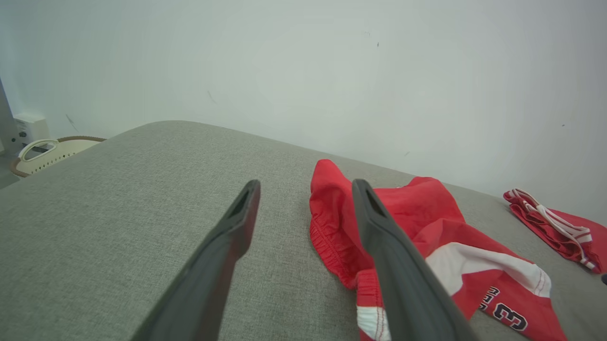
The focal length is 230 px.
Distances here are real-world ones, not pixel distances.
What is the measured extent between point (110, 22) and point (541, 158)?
1.184 m

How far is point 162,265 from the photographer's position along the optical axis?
188mm

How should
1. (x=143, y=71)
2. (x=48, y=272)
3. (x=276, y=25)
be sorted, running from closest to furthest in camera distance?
(x=48, y=272), (x=276, y=25), (x=143, y=71)

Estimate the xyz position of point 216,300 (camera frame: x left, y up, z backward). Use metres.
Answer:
(0.024, -0.038, -0.063)

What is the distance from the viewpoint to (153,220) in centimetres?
22.2

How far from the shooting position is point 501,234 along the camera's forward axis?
332mm

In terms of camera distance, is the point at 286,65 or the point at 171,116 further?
the point at 171,116

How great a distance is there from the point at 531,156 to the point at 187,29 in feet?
3.136

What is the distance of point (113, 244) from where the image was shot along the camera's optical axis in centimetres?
19.4

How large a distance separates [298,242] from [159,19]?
2.031 feet

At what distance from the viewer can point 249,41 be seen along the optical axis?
1.782ft

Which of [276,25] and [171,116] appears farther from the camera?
[171,116]

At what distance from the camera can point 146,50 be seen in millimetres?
564

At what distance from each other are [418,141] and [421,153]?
0.037 metres

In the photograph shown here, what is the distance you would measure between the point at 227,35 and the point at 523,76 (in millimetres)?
717

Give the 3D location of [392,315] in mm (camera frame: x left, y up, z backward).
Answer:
(-25, -42, -62)

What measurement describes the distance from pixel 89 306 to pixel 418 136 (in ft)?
2.187

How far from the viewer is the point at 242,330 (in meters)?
0.164

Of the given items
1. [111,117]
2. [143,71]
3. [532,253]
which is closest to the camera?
[532,253]

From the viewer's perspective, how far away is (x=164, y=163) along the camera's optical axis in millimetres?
309

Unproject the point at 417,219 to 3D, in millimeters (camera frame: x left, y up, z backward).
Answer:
(-112, -55, -221)

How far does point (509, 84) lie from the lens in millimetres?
540

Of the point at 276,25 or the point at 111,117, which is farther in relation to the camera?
the point at 111,117
